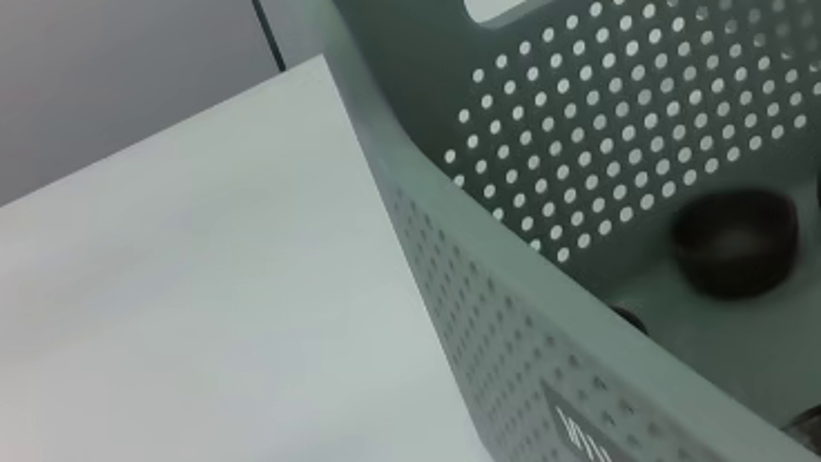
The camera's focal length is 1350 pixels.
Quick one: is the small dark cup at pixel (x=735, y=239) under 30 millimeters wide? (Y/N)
N
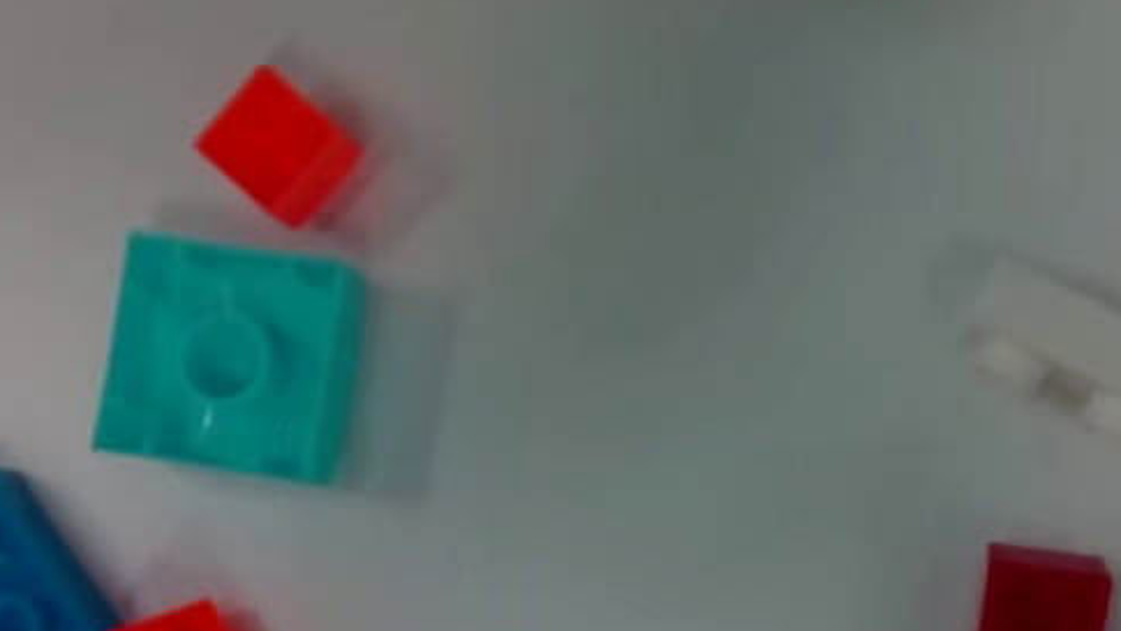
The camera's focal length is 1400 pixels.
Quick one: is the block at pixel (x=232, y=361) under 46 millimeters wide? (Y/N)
Y
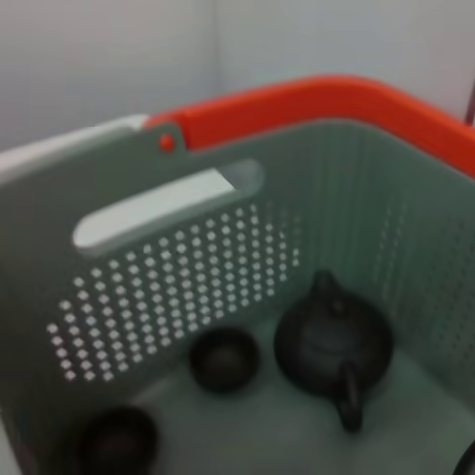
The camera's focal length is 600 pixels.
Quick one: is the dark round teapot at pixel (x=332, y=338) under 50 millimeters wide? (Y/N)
N
